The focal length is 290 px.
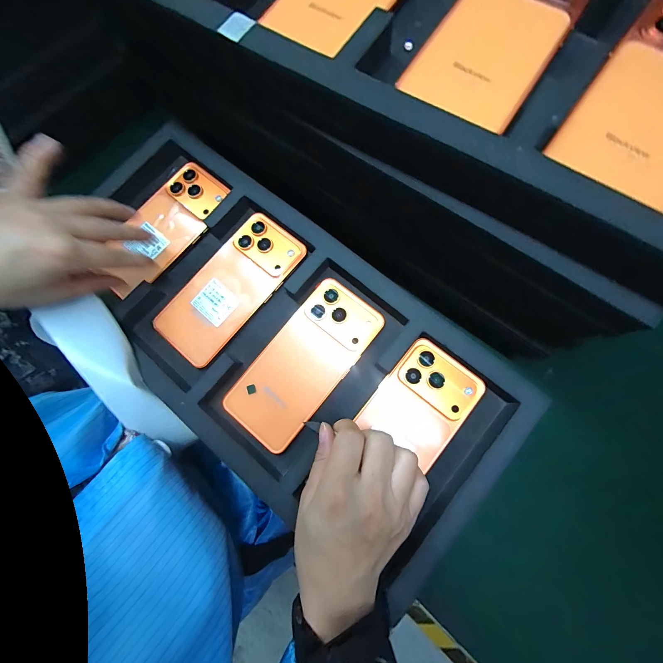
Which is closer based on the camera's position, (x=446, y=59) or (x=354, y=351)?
(x=446, y=59)

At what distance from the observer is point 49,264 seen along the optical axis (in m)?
0.202

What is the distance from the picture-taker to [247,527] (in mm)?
347

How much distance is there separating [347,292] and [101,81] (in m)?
0.385

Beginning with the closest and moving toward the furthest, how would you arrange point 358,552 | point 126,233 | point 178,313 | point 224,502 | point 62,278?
point 358,552 < point 62,278 < point 126,233 < point 178,313 < point 224,502

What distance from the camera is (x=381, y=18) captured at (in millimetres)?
188

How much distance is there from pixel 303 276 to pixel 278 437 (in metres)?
0.155

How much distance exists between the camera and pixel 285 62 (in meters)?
0.177

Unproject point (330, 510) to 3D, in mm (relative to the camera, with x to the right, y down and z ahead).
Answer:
(0, 114, 185)

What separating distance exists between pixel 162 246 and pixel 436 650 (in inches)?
49.69

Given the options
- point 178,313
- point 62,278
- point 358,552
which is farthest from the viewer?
point 178,313

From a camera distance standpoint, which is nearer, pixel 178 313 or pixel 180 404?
pixel 180 404

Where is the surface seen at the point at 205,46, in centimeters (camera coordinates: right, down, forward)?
(-8.9, -20.1, 20.5)

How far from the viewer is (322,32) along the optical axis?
0.205 meters

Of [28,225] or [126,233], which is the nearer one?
[28,225]

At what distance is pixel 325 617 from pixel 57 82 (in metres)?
0.573

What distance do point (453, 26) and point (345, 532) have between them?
338mm

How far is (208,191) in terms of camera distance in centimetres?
32.0

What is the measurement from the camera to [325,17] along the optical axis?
204mm

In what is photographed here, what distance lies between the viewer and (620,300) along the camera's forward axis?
0.564 feet

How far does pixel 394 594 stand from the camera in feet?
0.732

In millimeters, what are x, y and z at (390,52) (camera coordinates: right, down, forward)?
(41, -193, 201)

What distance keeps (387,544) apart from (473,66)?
318mm
